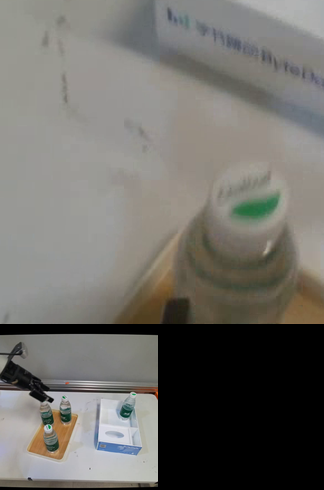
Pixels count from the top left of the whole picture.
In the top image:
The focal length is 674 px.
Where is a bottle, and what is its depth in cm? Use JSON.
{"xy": [239, 277], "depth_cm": 28.4}
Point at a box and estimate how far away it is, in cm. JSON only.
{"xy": [303, 54], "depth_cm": 47.2}
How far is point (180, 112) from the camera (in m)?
0.51
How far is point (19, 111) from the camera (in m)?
0.50
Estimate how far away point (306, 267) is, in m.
0.45
